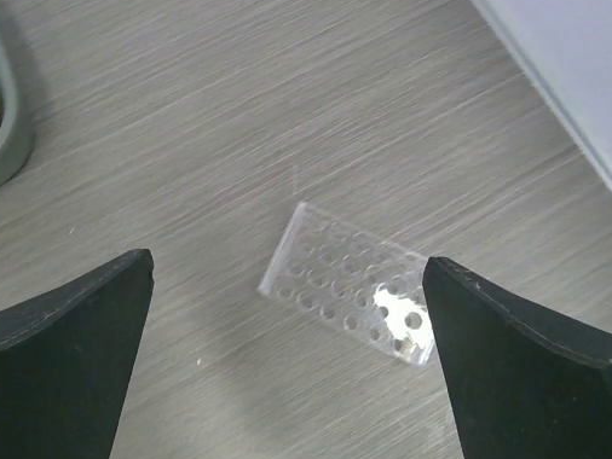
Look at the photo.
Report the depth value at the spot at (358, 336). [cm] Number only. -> 37.5
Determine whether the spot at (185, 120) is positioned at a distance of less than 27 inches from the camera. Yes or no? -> Yes
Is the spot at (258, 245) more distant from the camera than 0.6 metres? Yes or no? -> No
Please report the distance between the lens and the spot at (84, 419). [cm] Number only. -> 10.5
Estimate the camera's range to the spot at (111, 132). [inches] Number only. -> 16.1
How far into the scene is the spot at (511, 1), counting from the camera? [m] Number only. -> 0.450
